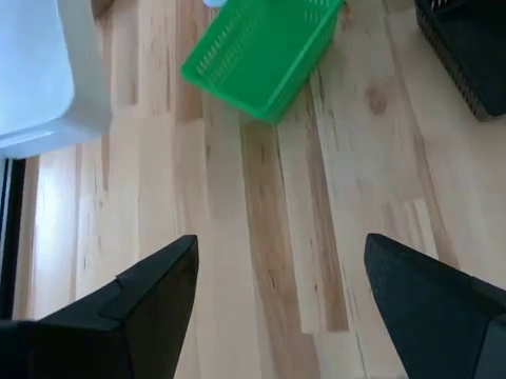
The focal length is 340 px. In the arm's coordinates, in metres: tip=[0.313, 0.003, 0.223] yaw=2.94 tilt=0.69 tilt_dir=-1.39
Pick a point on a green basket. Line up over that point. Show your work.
Green basket: pixel (254, 57)
Going straight down, the gripper lands at: (340, 277)
Gap right in the image ≈ -0.081 m
Gap up in the image ≈ 0.258 m
Image right, in the arm's axes = (cos(yaw), sin(yaw)) = (cos(2.94), sin(2.94)) = (-0.980, 0.200)
Image up, in the arm's axes = (-sin(yaw), cos(yaw)) = (-0.200, -0.980)
Move = gap right * image right + gap up * image up = -0.081 * (-0.980, 0.200) + 0.258 * (-0.200, -0.980) = (0.028, -0.269) m
Target = tip + move = (0.313, 0.003) + (0.028, -0.269) = (0.341, -0.266) m
Length of the move = sqrt(0.028^2 + (-0.269)^2) = 0.270 m
Lined up to begin with (within 0.02 m)? 0.270 >= 0.02, so no
